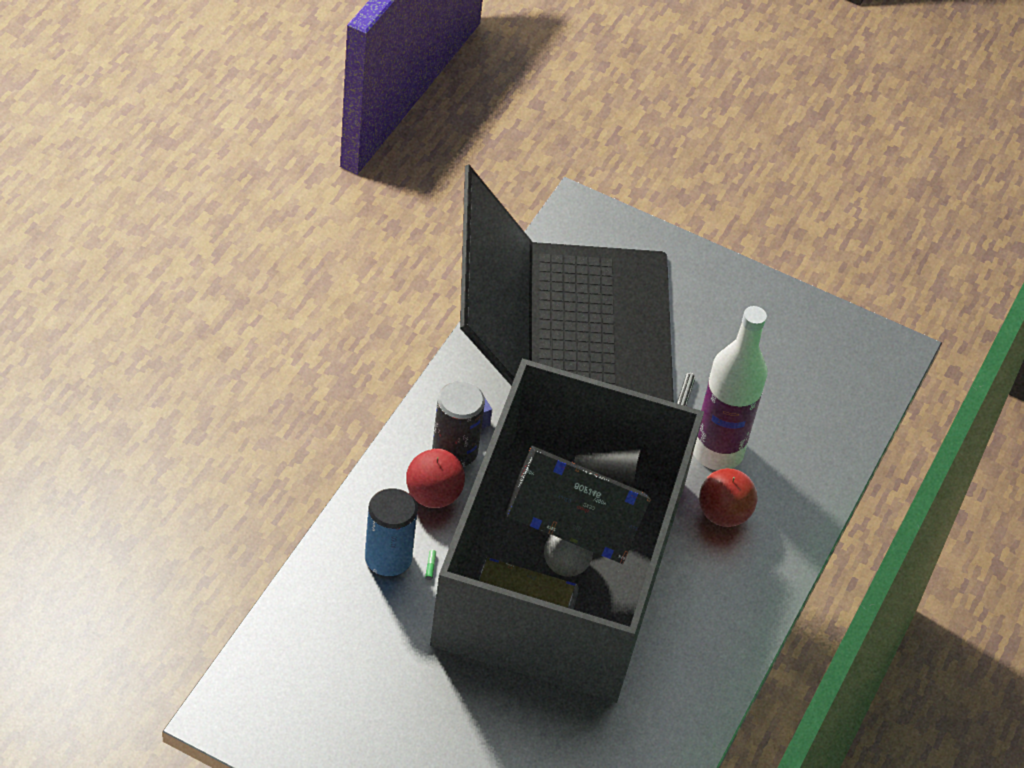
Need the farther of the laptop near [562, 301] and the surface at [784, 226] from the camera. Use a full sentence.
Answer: In terms of distance to the camera, between the laptop near [562, 301] and the surface at [784, 226] the larger belongs to the surface at [784, 226].
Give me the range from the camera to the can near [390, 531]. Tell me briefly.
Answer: The can near [390, 531] is at a depth of 3.01 m.
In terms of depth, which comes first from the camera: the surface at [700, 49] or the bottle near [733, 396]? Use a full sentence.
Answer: Between the surface at [700, 49] and the bottle near [733, 396], the one that comes first in depth is the bottle near [733, 396].
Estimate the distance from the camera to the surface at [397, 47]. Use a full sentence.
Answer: In this image, the depth of the surface at [397, 47] is roughly 4.37 m.
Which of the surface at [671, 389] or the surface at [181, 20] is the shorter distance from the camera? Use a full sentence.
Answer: Out of the surface at [671, 389] and the surface at [181, 20], closest to the camera is the surface at [671, 389].
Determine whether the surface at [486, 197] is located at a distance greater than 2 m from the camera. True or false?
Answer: true
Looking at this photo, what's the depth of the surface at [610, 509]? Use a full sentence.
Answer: The photo places the surface at [610, 509] at a depth of 3.01 m.
